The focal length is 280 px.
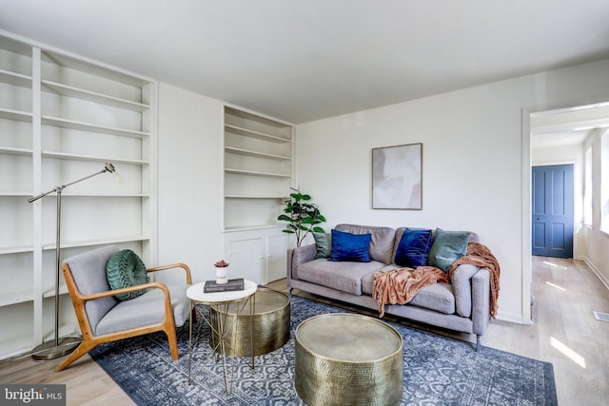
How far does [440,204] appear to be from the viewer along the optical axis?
3.34 meters

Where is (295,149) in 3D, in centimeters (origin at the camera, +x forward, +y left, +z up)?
(472, 15, 89)

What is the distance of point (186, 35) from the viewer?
2.18 meters

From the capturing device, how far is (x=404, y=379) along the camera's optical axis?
6.23 ft

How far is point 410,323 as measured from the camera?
2.79 m

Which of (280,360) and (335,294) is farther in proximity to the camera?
(335,294)

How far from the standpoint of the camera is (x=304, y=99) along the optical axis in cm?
355

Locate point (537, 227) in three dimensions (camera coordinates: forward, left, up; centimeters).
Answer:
(619, -509, -54)

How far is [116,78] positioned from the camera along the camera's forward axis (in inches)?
114

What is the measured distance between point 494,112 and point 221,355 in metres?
3.50

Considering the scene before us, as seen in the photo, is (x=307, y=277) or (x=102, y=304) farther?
(x=307, y=277)

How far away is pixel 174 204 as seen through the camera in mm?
3156

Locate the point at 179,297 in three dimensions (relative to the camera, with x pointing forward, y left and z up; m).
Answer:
(2.37, 1.05, -0.79)

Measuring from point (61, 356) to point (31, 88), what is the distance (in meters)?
2.24

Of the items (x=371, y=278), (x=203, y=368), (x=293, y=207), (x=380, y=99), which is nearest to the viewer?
(x=203, y=368)

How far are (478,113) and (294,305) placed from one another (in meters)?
2.96

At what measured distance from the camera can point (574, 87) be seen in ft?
8.62

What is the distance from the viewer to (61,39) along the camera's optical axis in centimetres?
225

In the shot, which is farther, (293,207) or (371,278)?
(293,207)

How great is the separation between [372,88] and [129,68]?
2509 millimetres

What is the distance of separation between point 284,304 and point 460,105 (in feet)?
9.43

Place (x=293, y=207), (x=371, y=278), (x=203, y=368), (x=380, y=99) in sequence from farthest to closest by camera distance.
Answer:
(x=293, y=207)
(x=380, y=99)
(x=371, y=278)
(x=203, y=368)

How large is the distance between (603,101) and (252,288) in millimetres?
3448
